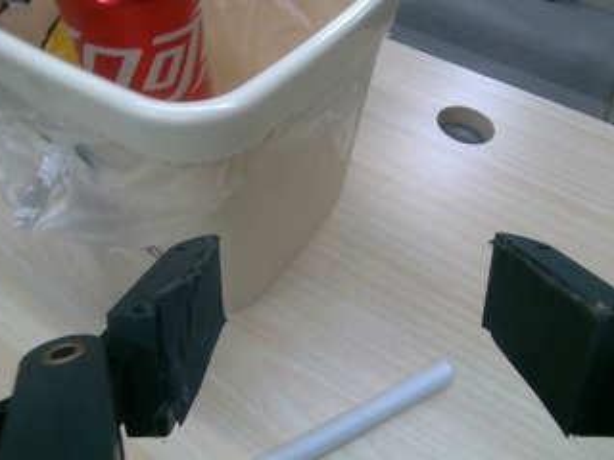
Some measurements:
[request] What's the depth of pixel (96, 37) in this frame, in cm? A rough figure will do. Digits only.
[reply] 16
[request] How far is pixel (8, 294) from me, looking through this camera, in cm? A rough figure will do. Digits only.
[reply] 24
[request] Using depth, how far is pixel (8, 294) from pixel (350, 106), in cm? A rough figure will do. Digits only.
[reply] 22
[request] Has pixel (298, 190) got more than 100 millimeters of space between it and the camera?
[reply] yes
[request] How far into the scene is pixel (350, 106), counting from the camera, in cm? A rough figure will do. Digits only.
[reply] 20
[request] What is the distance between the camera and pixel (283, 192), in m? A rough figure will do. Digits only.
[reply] 0.19
